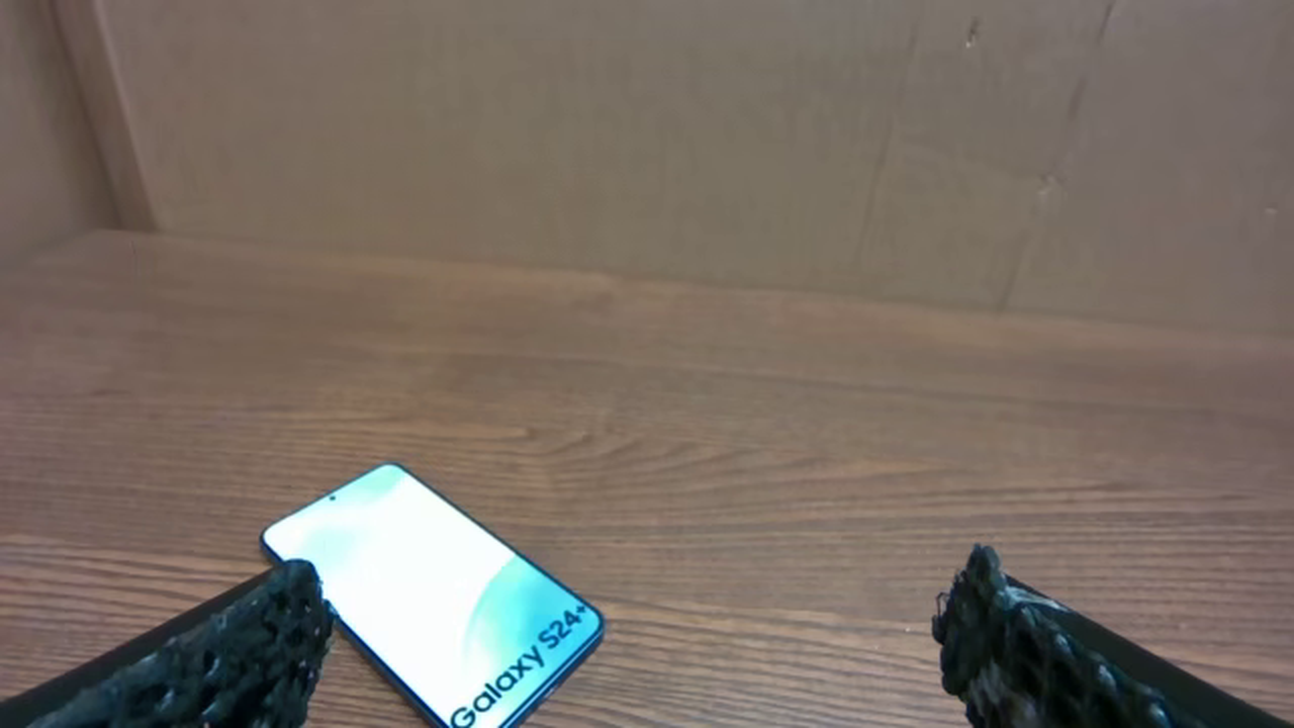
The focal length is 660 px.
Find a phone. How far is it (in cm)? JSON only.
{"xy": [470, 625], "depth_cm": 27.0}
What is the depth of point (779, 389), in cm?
45.9
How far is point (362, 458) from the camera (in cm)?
36.9
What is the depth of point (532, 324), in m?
0.518
